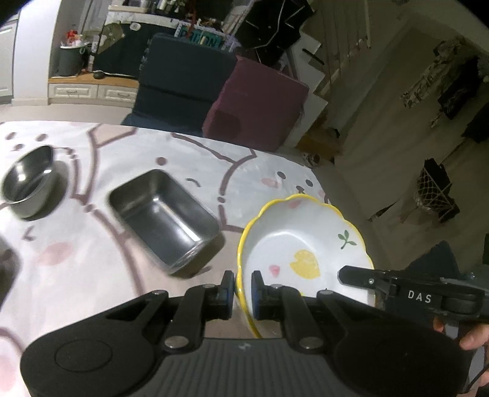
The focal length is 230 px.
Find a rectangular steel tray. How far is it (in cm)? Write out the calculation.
Position in the image: (163, 218)
Opposite edges: (138, 237), (187, 192)
Span in pixels = √((187 - 138)² + (237 - 192)²) = 67 px
Actual span ≈ 9.0 cm
Distance from the camera = focal length × actual span / span in pixels = 230 × 9.0 / 67 = 30.9 cm
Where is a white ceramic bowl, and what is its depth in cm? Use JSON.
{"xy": [306, 244], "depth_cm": 20.9}
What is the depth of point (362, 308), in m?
0.08
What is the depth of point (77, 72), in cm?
119.8
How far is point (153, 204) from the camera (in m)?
0.32
